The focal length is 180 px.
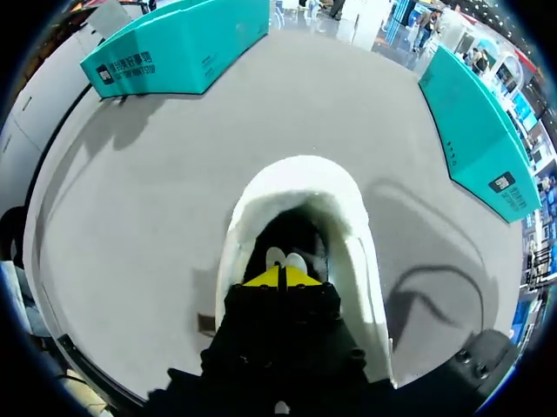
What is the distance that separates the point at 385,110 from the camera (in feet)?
0.78

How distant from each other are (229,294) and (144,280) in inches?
5.45

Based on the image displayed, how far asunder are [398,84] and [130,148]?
502 mm

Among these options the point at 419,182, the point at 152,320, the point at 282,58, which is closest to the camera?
the point at 152,320

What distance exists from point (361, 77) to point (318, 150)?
216 millimetres

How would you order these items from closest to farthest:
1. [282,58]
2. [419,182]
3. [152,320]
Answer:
[152,320], [419,182], [282,58]

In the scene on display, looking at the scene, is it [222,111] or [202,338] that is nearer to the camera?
[202,338]

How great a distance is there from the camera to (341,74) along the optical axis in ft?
0.86

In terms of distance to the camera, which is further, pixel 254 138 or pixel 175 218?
pixel 254 138

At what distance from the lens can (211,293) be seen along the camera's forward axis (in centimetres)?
14.2

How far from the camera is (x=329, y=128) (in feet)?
0.70

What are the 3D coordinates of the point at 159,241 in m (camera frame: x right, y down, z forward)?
(-0.124, 0.041, 0.154)

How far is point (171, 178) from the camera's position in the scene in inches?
7.00

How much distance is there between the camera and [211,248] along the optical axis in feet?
0.51

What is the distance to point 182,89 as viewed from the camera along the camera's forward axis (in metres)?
0.22

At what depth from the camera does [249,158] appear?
0.625 feet

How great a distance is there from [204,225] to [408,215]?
22.2 cm

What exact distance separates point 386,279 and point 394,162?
143mm

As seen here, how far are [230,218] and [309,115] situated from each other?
16.0cm

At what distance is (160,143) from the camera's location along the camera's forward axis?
0.19 metres

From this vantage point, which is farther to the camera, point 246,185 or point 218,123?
point 218,123

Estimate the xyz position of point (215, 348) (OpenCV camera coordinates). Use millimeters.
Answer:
(-24, 53, 47)

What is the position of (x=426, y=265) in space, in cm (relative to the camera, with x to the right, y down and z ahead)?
(16.9, 7.7, 15.9)
